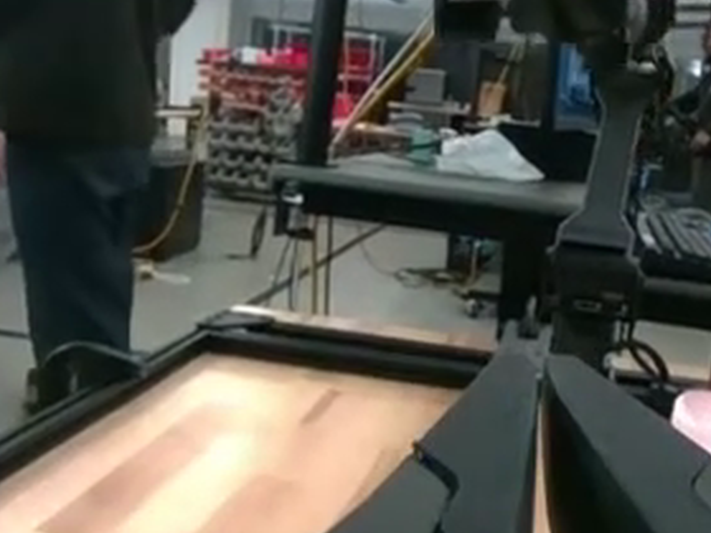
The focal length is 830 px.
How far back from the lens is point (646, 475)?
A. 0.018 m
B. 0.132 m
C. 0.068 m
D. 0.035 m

C

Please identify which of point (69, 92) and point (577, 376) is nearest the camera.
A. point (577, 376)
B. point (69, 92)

A

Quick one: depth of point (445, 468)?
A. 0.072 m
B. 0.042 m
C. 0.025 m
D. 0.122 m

A

